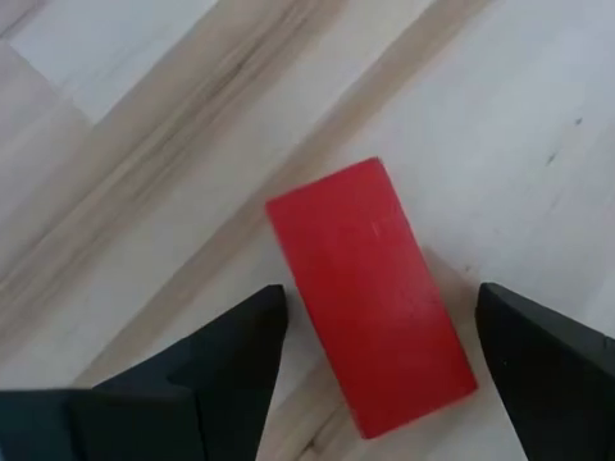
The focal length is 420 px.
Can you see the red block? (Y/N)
Y
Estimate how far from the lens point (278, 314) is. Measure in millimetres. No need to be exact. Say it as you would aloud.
ninety-three millimetres
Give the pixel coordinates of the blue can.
not in this picture
